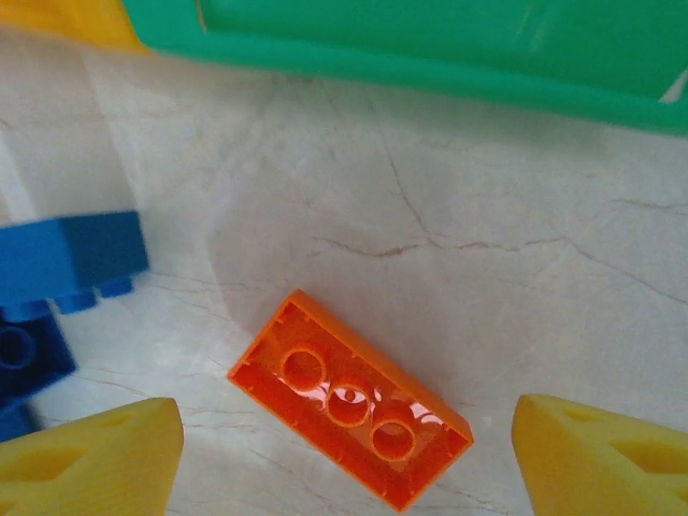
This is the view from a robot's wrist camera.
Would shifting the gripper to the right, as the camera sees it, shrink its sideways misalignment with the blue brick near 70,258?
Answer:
no
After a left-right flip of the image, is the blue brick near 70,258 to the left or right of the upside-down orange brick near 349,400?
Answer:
right
